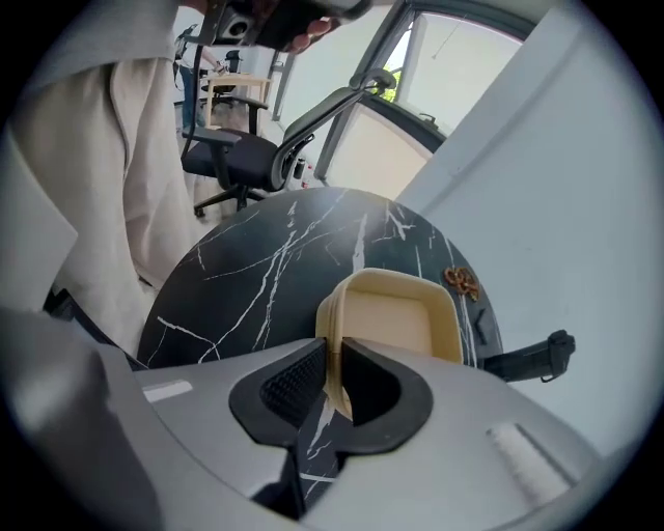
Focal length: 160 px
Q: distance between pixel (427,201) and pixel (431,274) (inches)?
11.9 inches
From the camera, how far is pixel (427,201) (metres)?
0.468 metres
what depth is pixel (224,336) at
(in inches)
5.2 inches
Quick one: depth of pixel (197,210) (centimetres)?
82.8 centimetres
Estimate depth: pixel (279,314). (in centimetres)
16.5 centimetres
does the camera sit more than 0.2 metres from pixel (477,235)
yes
